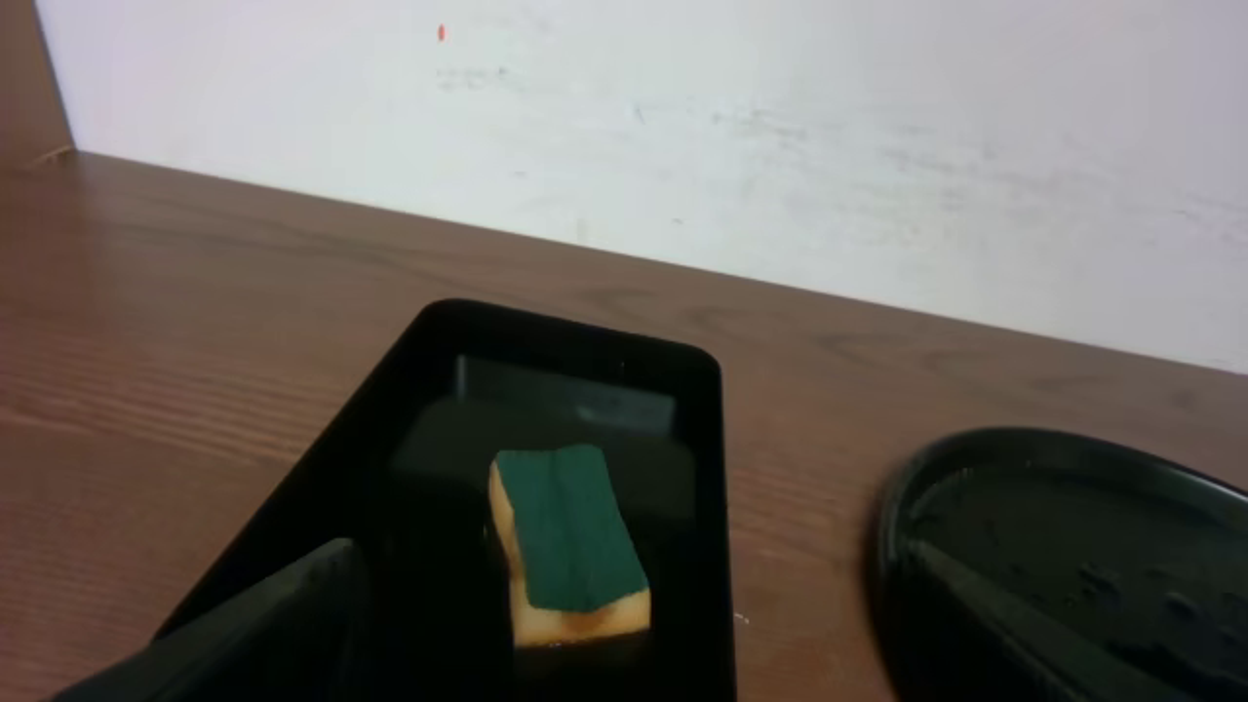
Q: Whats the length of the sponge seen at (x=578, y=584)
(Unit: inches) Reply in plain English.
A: Physically, the sponge seen at (x=578, y=584) is about 3.4 inches in length.
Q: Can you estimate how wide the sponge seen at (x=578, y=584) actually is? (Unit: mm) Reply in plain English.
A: The width of the sponge seen at (x=578, y=584) is 52 millimeters.
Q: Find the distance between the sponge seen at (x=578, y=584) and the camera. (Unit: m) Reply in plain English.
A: The distance from the camera to the sponge seen at (x=578, y=584) is 0.253 meters.
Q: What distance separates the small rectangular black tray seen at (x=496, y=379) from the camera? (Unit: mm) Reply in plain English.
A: Measured from the camera, the small rectangular black tray seen at (x=496, y=379) is 403 millimeters away.
